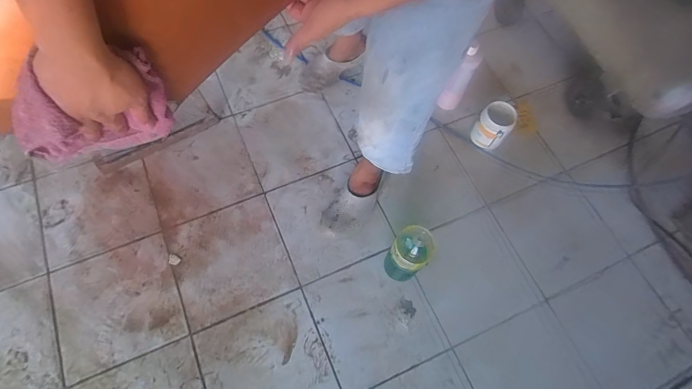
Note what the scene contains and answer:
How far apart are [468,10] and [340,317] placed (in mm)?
805

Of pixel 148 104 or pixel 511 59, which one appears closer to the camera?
pixel 148 104

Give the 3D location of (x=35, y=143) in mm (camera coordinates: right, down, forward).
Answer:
(-385, -63, 461)

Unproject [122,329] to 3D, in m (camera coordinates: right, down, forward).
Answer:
(-0.591, 0.357, 0.983)

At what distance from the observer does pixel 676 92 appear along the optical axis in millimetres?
1014

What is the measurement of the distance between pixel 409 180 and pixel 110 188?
35.85 inches

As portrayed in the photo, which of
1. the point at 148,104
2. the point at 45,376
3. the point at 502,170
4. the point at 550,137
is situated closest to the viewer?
the point at 148,104

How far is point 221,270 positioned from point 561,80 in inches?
51.21

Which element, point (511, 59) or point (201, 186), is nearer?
point (201, 186)

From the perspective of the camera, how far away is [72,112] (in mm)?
426

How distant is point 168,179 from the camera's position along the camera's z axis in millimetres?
1134

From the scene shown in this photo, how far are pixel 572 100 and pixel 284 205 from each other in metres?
1.019

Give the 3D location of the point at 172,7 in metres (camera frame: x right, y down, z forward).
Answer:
(-0.214, -0.231, 0.460)

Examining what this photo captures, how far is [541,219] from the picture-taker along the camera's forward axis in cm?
118.7

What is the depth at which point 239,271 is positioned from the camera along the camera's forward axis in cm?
104.4

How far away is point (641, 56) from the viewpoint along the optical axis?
1.075m

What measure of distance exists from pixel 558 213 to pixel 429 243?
0.601m

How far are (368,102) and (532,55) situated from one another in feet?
3.553

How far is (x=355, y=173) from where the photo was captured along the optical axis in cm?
106.4

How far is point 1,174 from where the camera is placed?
1.135 m

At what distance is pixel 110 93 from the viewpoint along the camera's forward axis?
411 millimetres

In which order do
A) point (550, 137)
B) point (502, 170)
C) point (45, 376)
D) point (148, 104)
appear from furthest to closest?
point (550, 137) > point (502, 170) > point (45, 376) > point (148, 104)

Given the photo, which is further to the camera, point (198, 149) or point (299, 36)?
point (198, 149)
